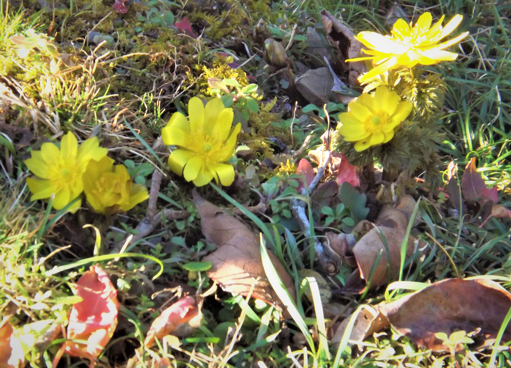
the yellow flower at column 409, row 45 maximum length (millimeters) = 52
